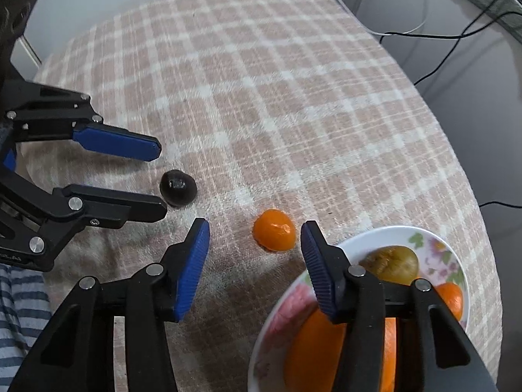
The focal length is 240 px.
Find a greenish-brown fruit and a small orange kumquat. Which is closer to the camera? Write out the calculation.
Greenish-brown fruit: pixel (390, 264), depth ≈ 10.4 cm
Small orange kumquat: pixel (275, 234), depth ≈ 13.6 cm
Comparison: 10.4 < 13.6
Closer to the camera: greenish-brown fruit
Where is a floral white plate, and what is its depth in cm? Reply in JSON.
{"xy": [438, 249], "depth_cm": 12.2}
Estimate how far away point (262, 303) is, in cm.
13.3
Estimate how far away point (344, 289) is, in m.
0.07
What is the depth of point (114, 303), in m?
0.06
